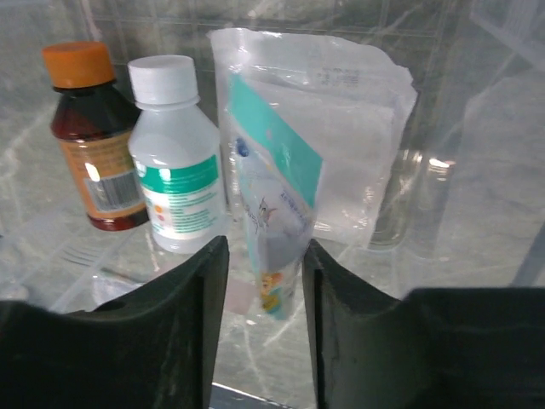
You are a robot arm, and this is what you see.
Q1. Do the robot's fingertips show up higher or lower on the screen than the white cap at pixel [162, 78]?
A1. In the image, the robot's fingertips appear lower than the white cap at pixel [162, 78].

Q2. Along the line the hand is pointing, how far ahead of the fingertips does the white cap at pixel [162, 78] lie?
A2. Something like 4.9 centimeters.

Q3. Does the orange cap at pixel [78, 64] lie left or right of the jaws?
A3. left

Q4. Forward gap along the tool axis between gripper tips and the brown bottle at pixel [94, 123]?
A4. Around 5.2 centimeters forward.

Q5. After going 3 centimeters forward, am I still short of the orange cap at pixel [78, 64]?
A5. Yes.

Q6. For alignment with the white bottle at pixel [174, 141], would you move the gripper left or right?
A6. Left, as far as I can tell.

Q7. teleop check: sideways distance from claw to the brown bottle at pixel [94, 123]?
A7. Something like 8.8 centimeters to the left.

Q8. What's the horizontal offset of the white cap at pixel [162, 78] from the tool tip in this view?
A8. Roughly 4.7 centimeters to the left for the white cap at pixel [162, 78].

